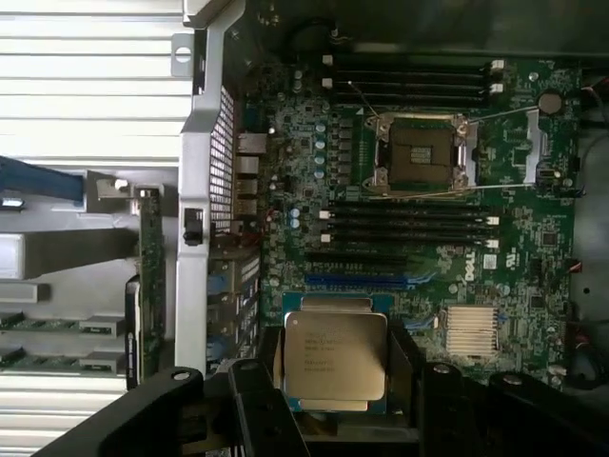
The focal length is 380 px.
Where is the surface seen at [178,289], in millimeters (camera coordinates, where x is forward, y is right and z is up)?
(200, -67, -30)

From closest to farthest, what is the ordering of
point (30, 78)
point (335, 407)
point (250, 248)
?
point (335, 407), point (250, 248), point (30, 78)

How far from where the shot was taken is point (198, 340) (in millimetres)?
201

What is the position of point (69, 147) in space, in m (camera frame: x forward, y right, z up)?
(0.373, -0.235, 0.086)

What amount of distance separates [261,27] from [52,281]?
1.021 ft

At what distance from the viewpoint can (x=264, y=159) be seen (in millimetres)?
345

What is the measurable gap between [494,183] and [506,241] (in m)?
0.055

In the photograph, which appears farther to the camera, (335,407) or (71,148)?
(71,148)

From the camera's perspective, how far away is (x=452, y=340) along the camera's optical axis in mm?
343

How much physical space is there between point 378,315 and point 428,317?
0.237 m

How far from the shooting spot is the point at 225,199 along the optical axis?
0.929 ft

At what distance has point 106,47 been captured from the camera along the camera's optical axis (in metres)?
0.367

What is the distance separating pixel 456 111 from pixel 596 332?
24.7cm

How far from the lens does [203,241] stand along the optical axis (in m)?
0.200

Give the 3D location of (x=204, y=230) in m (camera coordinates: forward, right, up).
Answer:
(0.201, -0.053, 0.001)

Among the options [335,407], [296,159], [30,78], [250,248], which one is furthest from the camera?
[30,78]

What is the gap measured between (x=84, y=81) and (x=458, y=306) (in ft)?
1.387

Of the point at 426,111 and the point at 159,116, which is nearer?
the point at 426,111

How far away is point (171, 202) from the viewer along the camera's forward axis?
36.3 centimetres

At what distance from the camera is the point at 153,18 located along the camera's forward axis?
36.5 centimetres

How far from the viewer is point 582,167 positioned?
13.76 inches

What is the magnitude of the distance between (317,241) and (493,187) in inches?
6.69

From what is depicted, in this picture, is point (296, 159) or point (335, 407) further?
point (296, 159)
